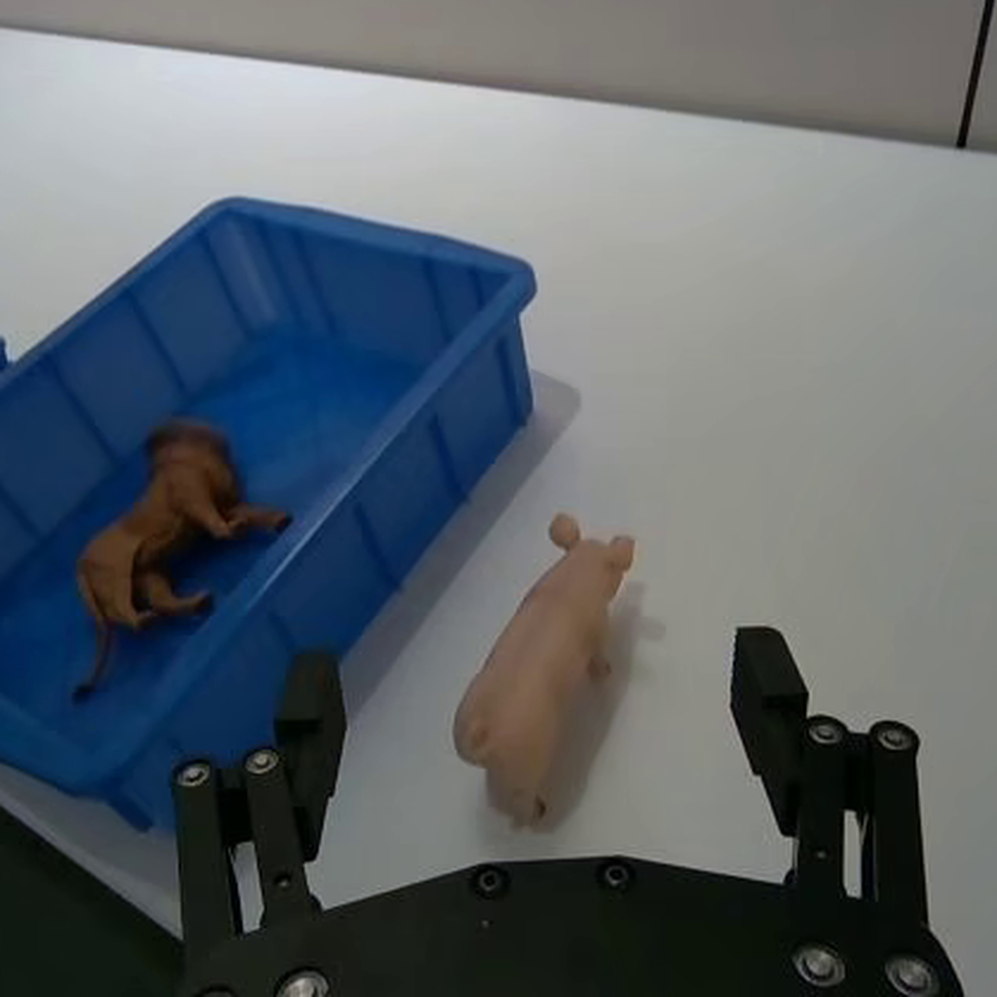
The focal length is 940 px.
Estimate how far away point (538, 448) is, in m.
0.40
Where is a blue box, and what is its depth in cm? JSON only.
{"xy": [353, 348], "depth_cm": 45.8}
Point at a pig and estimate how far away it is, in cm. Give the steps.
Location: (510, 712)
Opposite edges: (488, 788), (600, 543)
Size in the image = sqrt((600 - 488)^2 + (788 - 543)^2) = 269 px
Actual size: about 8.3 cm
Distance = focal length * actual size / size in the image = 940 * 8.3 / 269 = 29.0 cm
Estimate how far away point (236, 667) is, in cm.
28.6
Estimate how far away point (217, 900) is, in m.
0.13
